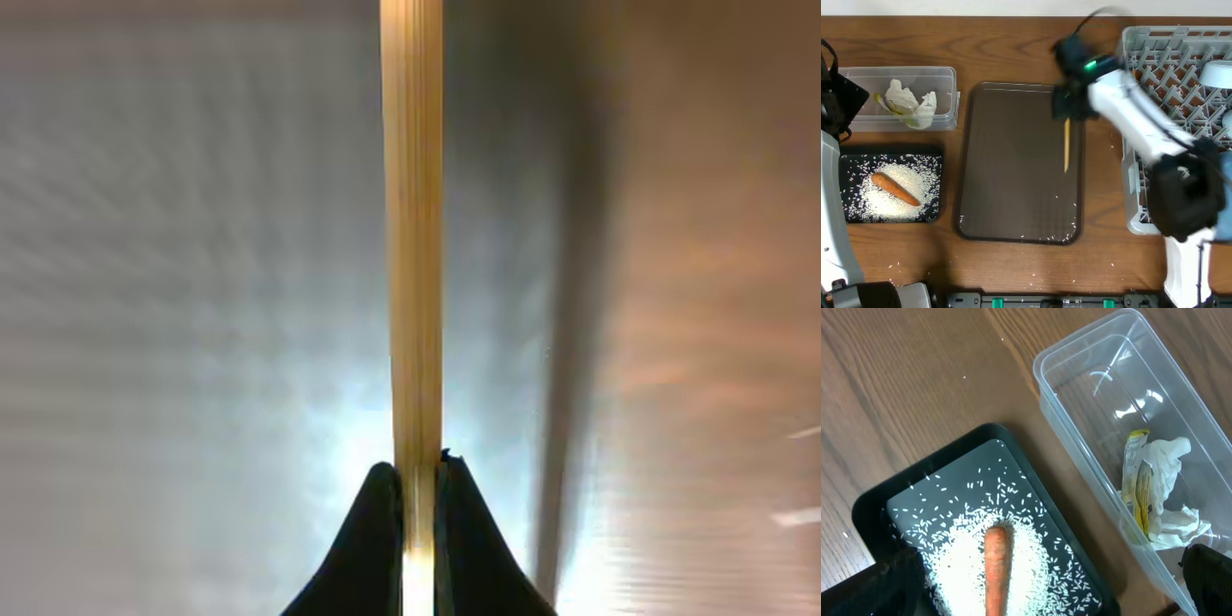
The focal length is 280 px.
Checking: how far is the yellow-green printed wrapper seen at [1139, 493] from my camera right now (cm)? Just the number. 28.8
Does the gap between the lens and the point at [979, 567] exceed 16 cm? (yes/no) Yes.
What's the camera depth reading for the point at [978, 395] (cm)? Just the number. 36.3
What's the z-distance of the point at [1209, 363] from the camera (cm)? Just the number. 38.4
Looking at this photo, would you say the point at [1089, 539] is nearer to the camera than the point at [1171, 392]? (yes/no) No.
Length of the straight line joining the yellow-green printed wrapper seen at [1139, 493] and the point at [1171, 392] (cm)? Just the number. 11.8
In this photo, does the point at [1025, 492] lie less than 20 cm from the point the shot was taken from? (yes/no) No.
